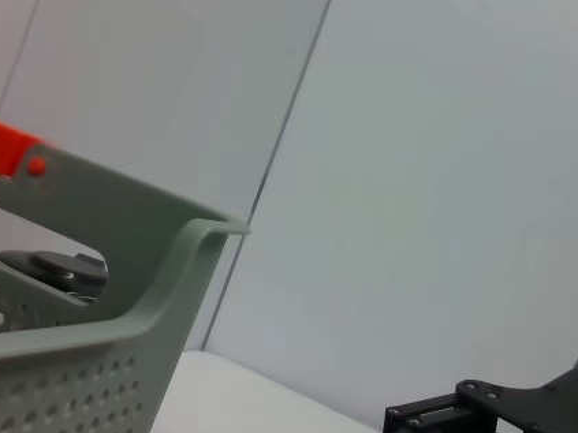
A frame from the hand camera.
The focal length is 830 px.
(1) What's the camera's distance to the surface at column 231, row 269?
Solution: The camera is 897 mm from the surface at column 231, row 269.
(2) Who is nearer to the camera, the surface at column 396, row 126 or the surface at column 238, row 228?
Solution: The closer one is the surface at column 238, row 228.
(3) Distance from the surface at column 287, row 365 to the surface at column 570, row 303?
Solution: approx 292 mm
